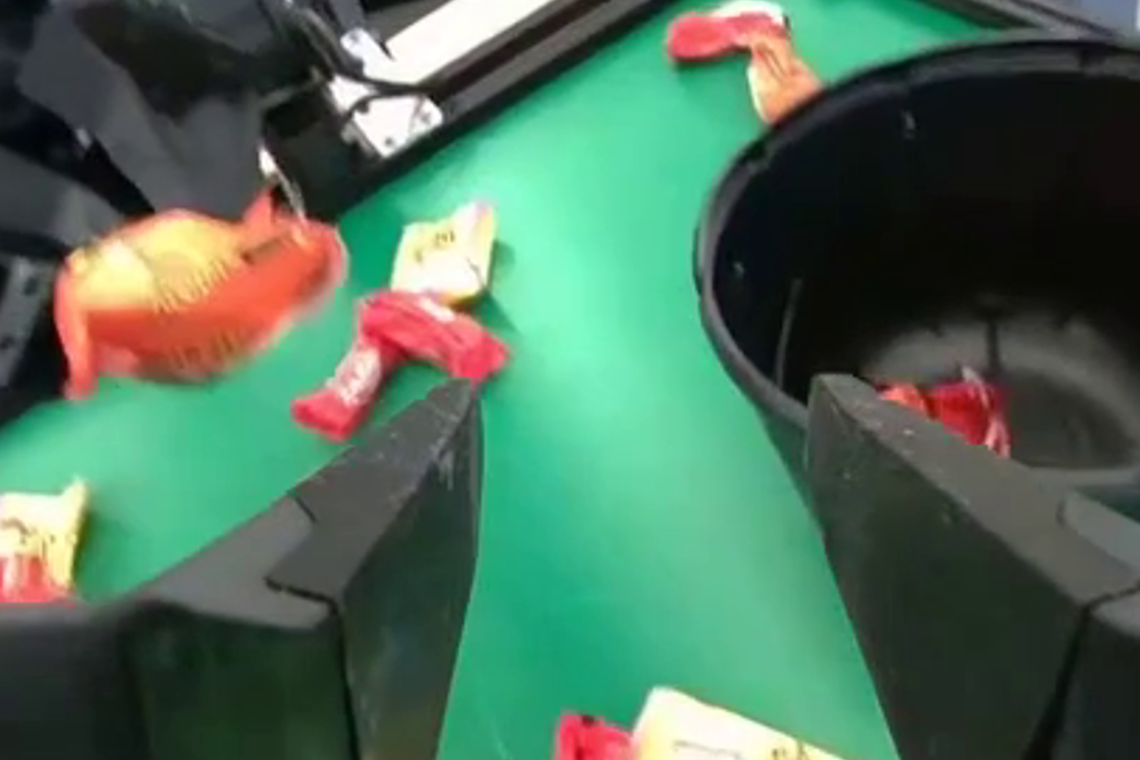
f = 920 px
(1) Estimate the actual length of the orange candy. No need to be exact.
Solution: 55 mm.
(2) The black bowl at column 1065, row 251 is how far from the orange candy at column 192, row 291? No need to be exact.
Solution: 318 mm.
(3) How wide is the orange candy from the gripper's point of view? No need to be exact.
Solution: 31 mm.
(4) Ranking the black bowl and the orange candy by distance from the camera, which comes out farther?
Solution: The black bowl.
